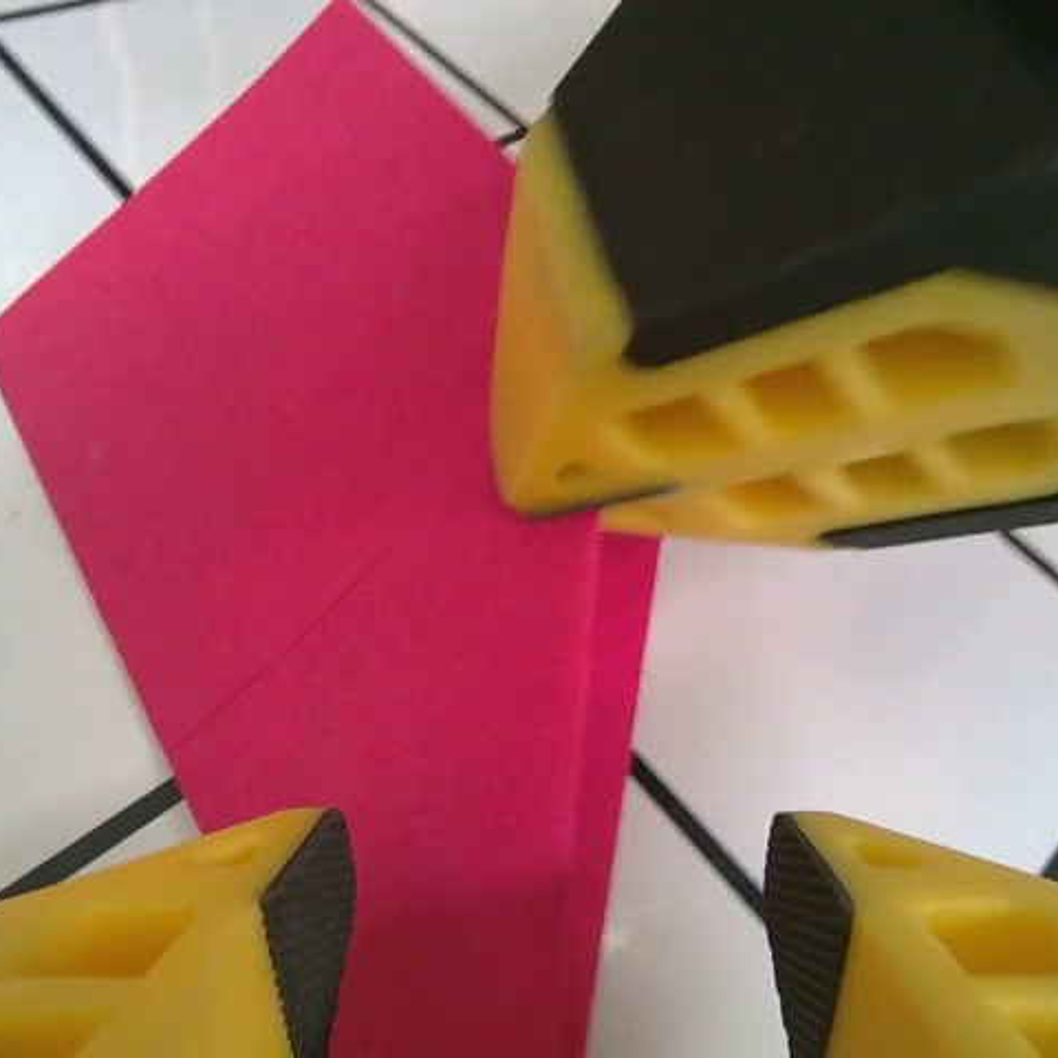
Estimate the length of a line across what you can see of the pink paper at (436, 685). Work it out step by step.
Actual size ~ 15.7 cm
Edge pixels: (195, 144), (585, 1019)
Size in pixels = sqrt((585 - 195)**2 + (1019 - 144)**2) = 958 px
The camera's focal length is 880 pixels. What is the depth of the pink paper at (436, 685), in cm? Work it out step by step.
Depth = focal length * actual size / size in pixels = 880 * 15.7 / 958 = 14.4 cm
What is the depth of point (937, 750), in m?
0.154
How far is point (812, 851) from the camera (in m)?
0.079
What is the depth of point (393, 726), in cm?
11.4
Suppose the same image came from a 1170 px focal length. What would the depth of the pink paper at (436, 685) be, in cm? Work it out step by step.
Depth = focal length * actual size / size in pixels = 1170 * 15.7 / 958 = 19.2 cm
